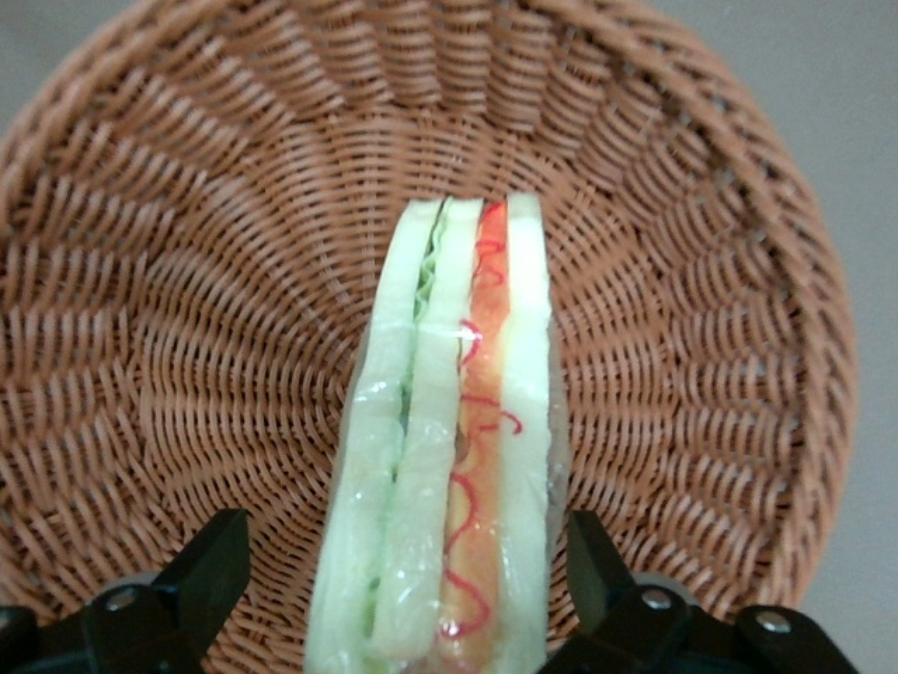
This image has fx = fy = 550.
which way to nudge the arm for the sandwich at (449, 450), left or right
Right.

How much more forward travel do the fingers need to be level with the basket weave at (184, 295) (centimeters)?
6.2 centimeters.

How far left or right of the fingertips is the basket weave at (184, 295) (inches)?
Left by 3.7 inches.

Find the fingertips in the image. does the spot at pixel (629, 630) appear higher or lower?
Lower.

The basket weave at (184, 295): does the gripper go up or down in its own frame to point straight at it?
Up.

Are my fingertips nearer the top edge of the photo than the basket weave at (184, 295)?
No.

